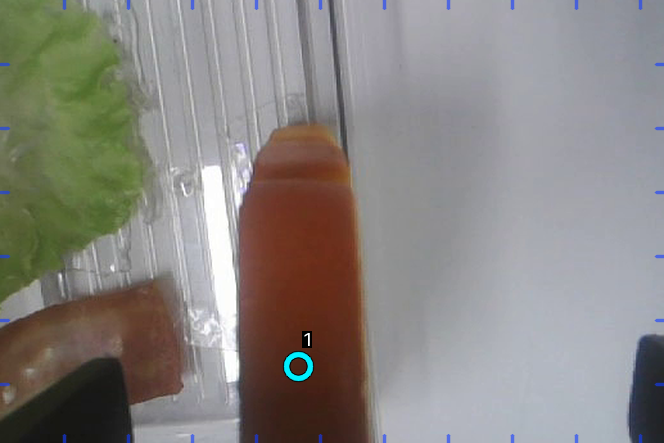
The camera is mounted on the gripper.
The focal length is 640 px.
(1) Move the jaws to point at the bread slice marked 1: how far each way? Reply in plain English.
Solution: 1.1 cm to the left and 2.0 cm up, roughly.
